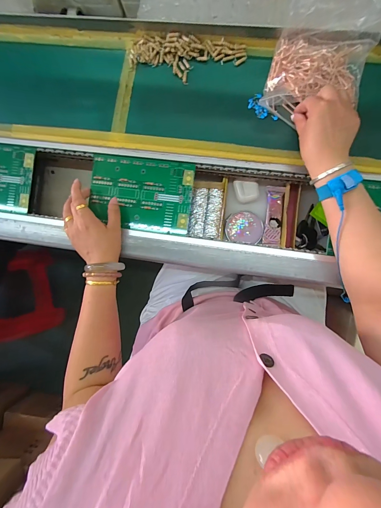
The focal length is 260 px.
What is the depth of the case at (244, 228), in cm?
49.8
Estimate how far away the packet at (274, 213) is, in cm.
48.7
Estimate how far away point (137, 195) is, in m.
0.441
